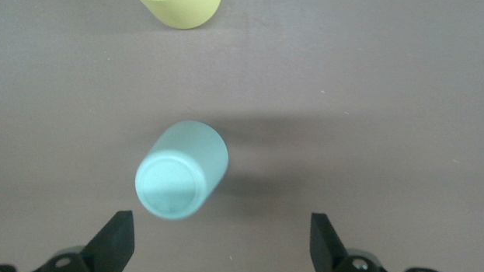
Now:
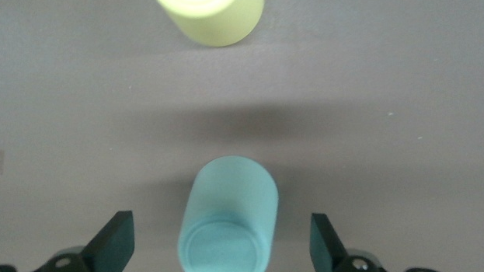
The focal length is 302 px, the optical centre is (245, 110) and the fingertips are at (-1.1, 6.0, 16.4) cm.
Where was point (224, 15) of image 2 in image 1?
[179, 0]
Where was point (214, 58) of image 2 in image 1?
[179, 38]
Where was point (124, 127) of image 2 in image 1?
[103, 93]
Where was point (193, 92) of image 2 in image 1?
[162, 66]
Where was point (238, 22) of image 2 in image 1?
[196, 8]
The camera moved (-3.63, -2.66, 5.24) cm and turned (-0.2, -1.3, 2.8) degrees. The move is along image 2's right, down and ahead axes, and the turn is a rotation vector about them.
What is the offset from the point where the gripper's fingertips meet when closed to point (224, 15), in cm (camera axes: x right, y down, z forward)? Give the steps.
In image 1: (179, 0)
Lens distortion: small
Without the rotation = (179, 0) rotated by (0.2, 1.3, -2.8) degrees = (181, 3)
Shift in x = 181 - 224 = -43 px
Pixels from centre = 181 - 245 = -64 px
Depth = (focal length × move right - pixels from centre × move ahead) / shift = (302 × (-3.63) - (-64) × 5.24) / (-43) = (-1096.26 - (-335.36)) / (-43) = -760.9 / (-43) = 17.7 cm
Right of the camera = (x - centre x) × depth / focal length = (224 - 245) × 17.7 / 302 = -1.2 cm
Down from the camera = (y - centre y) × depth / focal length = (15 - 110) × 17.7 / 302 = -5.6 cm
From the fingertips = (right, down, depth) - fingertips = (-1.2, -5.6, 17.7) - (-1.1, 6.0, 16.4) = (-0.1, -11.6, 1.3) cm
Between the fingers? no
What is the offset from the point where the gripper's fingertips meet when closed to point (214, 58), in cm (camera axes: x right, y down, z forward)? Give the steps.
In image 1: (179, 38)
Lens distortion: small
Without the rotation = (179, 38) rotated by (0.2, 1.3, -2.8) degrees = (183, 40)
Shift in x = 183 - 214 = -31 px
Pixels from centre = 183 - 245 = -62 px
Depth = (focal length × move right - pixels from centre × move ahead) / shift = (302 × (-3.63) - (-62) × 5.24) / (-31) = (-1096.26 - (-324.88)) / (-31) = -771.38 / (-31) = 24.9 cm
Right of the camera = (x - centre x) × depth / focal length = (214 - 245) × 24.9 / 302 = -2.6 cm
Down from the camera = (y - centre y) × depth / focal length = (58 - 110) × 24.9 / 302 = -4.3 cm
From the fingertips = (right, down, depth) - fingertips = (-2.6, -4.3, 24.9) - (-1.1, 6.0, 16.4) = (-1.5, -10.3, 8.5) cm
Between the fingers? no
